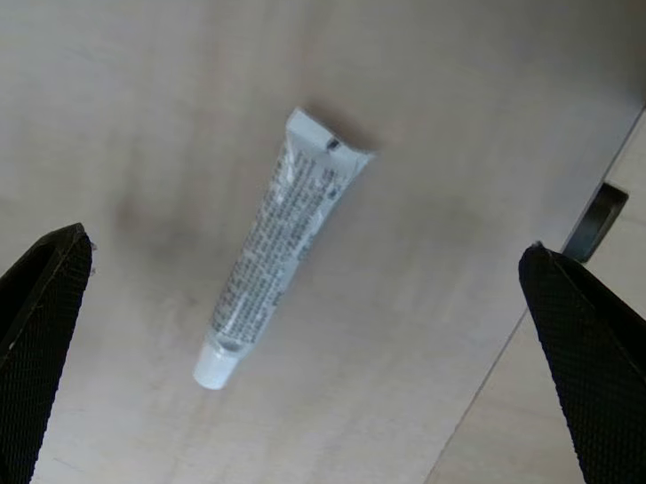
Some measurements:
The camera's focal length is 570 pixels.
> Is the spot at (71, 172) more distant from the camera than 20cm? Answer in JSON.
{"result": false}
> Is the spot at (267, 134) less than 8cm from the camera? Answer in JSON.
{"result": false}
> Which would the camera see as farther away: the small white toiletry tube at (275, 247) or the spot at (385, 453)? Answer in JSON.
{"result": "spot at (385, 453)"}
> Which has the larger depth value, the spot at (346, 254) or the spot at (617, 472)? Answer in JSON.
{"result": "spot at (346, 254)"}
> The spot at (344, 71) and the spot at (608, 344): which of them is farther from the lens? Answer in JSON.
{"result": "spot at (344, 71)"}
